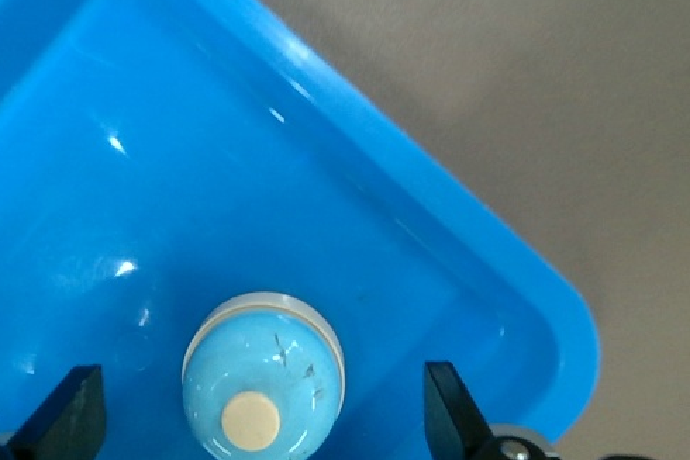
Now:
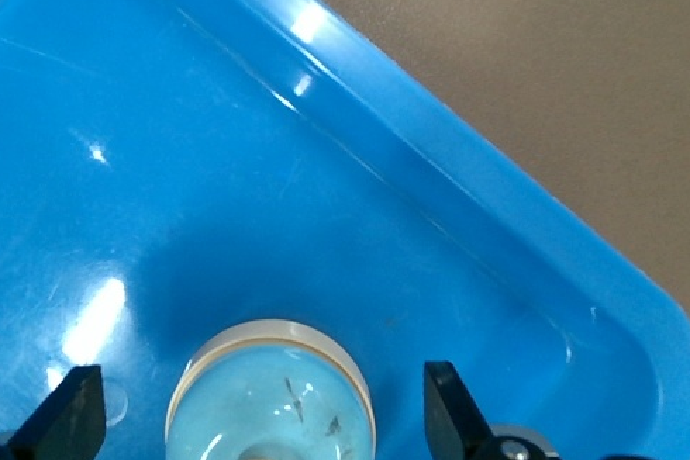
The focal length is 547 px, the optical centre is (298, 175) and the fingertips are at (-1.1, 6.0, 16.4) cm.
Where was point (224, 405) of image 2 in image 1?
[228, 354]
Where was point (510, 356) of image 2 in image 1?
[455, 328]
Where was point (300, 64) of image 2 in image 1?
[294, 95]
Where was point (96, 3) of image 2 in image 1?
[139, 38]
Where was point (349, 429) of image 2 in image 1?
[321, 375]
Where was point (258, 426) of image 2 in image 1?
[252, 370]
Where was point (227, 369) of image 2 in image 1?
[231, 327]
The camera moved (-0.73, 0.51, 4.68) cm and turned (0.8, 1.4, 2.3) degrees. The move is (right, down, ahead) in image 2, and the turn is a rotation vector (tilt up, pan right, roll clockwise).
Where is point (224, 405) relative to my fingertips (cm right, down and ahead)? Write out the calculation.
In image 1: (228, 354)
Lens distortion: small
Without the rotation = (228, 354) rotated by (-0.8, -1.4, -2.3) degrees = (221, 366)
Shift in y = 366 - 405 = -39 px
Pixels from centre = 366 - 175 = 191 px
Depth = (focal length · move down - pixels from centre · move ahead) / shift = (547 · 0.51 - 191 · 4.68) / (-39) = (278.97 - 893.88) / (-39) = -614.91 / (-39) = 15.8 cm
Right of the camera = (x - centre x) · depth / focal length = (224 - 298) · 15.8 / 547 = -2.1 cm
Down from the camera = (y - centre y) · depth / focal length = (405 - 175) · 15.8 / 547 = 6.6 cm
Offset = (right, down, depth) - fingertips = (-2.1, 6.6, 15.8) - (-1.1, 6.0, 16.4) = (-1.0, 0.6, -0.6) cm
Between the fingers? yes
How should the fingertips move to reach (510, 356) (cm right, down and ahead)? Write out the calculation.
In image 1: (455, 328)
Lens distortion: small
Without the rotation = (455, 328) rotated by (-0.8, -1.4, -2.3) degrees = (447, 329)
Shift in x = 447 - 510 = -63 px
Pixels from centre = 447 - 298 = 149 px
Depth = (focal length · move right - pixels from centre · move ahead) / shift = (547 · (-0.73) - 149 · 4.68) / (-63) = (-399.31 - 697.32) / (-63) = -1096.63 / (-63) = 17.4 cm
Right of the camera = (x - centre x) · depth / focal length = (510 - 298) · 17.4 / 547 = 6.7 cm
Down from the camera = (y - centre y) · depth / focal length = (356 - 175) · 17.4 / 547 = 5.8 cm
Offset = (right, down, depth) - fingertips = (6.7, 5.8, 17.4) - (-1.1, 6.0, 16.4) = (7.8, -0.2, 1.0) cm
Between the fingers? no
